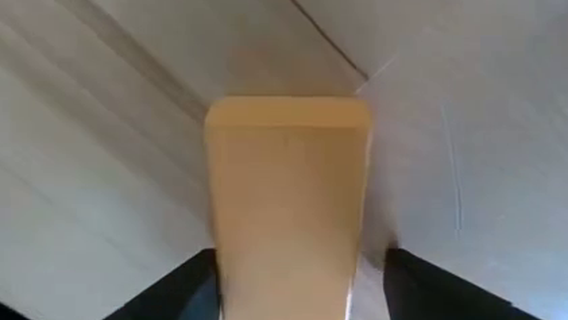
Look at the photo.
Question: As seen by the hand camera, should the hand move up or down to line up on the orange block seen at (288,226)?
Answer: I'd say up.

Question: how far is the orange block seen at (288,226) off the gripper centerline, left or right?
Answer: About 0.007 metres to the left, I think.

